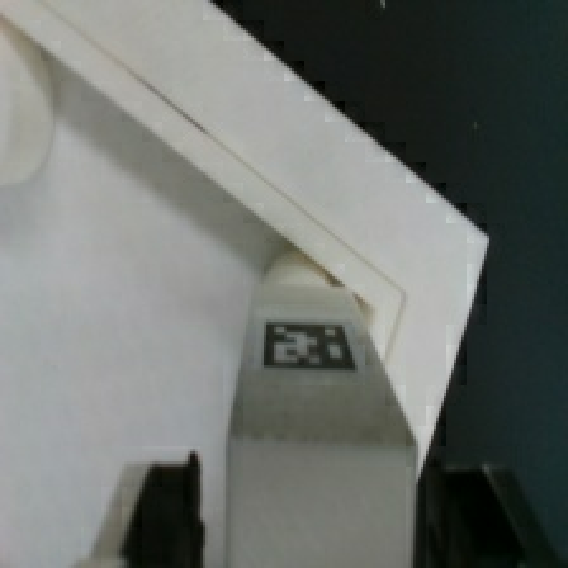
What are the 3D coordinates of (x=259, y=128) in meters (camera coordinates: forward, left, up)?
(0.128, 0.009, 0.027)

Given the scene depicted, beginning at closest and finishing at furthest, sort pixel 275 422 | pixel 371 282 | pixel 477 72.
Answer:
pixel 275 422 < pixel 371 282 < pixel 477 72

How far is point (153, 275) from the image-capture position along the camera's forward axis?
0.521ft

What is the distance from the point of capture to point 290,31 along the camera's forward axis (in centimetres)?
15.2

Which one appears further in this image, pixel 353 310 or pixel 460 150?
pixel 460 150

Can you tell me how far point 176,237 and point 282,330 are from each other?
0.077 meters

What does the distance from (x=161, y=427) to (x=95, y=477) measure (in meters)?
0.030

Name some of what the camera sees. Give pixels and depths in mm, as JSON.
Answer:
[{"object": "leg", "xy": [315, 419], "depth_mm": 64}, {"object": "rounded corner socket", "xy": [305, 267], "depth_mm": 142}]

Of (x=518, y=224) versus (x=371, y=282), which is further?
(x=518, y=224)

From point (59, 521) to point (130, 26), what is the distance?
120mm

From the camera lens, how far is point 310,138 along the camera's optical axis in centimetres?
12.9

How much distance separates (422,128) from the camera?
157 millimetres

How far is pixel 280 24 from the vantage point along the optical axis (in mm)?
151

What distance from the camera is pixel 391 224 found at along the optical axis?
133mm

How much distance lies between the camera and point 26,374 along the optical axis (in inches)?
6.33

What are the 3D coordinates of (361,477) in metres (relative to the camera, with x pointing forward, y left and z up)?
(0.065, -0.012, -0.018)

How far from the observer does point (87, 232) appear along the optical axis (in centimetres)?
15.6

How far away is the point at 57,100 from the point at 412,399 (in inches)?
5.65
